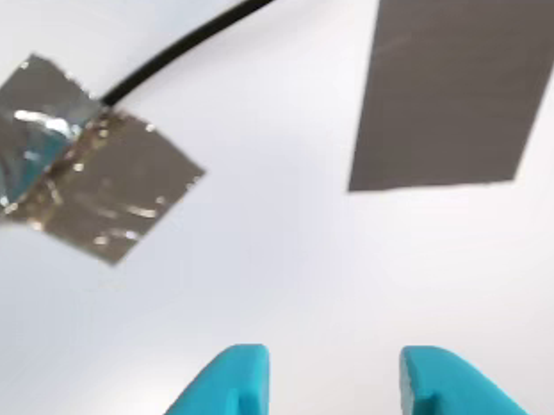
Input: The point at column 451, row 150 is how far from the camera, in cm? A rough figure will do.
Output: about 17 centimetres
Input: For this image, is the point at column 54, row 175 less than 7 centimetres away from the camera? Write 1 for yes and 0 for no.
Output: 0
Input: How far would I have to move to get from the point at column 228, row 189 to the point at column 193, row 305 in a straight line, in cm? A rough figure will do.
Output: about 4 centimetres
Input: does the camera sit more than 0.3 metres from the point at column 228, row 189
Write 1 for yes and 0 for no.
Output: 0
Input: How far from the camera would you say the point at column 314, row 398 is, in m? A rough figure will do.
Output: about 0.21 metres
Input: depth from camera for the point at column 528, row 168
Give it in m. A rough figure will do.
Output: about 0.18 metres
